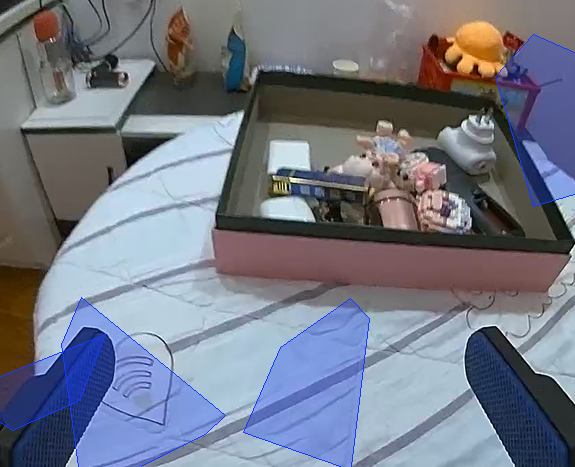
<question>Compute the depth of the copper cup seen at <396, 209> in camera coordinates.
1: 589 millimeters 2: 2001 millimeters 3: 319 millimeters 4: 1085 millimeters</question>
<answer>3</answer>
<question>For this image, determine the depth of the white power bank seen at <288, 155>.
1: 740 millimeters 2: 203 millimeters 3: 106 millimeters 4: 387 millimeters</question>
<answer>4</answer>
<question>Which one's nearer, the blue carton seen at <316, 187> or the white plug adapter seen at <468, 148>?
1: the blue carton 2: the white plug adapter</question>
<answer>1</answer>
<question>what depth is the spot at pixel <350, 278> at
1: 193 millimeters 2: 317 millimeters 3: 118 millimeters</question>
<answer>2</answer>
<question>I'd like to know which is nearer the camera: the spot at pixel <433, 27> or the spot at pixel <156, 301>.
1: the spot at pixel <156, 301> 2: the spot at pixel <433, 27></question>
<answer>1</answer>
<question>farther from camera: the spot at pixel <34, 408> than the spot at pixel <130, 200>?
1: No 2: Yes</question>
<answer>1</answer>
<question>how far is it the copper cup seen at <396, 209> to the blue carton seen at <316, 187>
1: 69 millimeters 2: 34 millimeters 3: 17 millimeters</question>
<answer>1</answer>
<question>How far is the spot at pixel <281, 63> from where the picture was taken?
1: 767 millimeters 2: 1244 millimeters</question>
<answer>2</answer>
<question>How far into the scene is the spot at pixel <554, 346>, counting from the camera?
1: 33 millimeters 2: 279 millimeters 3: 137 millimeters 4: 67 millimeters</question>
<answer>2</answer>
